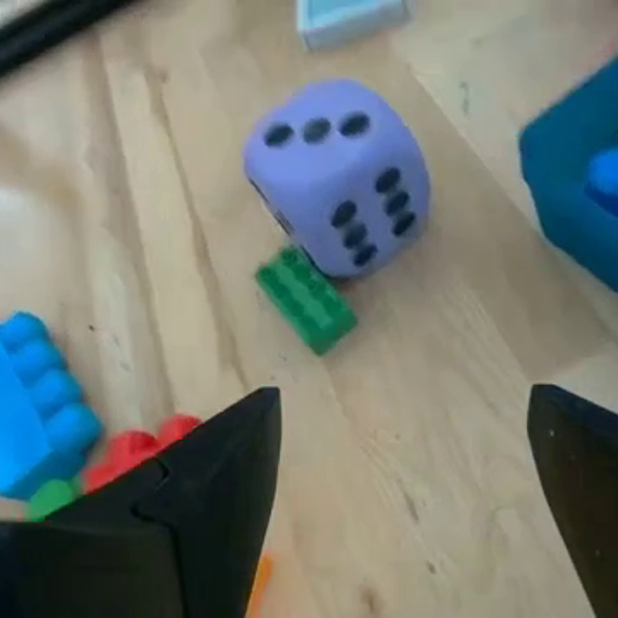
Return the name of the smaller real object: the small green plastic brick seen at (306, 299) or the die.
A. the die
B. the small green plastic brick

B

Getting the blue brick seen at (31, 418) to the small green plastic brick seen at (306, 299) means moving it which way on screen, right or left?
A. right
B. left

A

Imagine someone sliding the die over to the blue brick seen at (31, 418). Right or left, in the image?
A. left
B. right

A

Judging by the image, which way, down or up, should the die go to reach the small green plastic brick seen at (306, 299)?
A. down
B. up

A

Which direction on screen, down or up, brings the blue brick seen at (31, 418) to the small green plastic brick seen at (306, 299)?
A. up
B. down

A

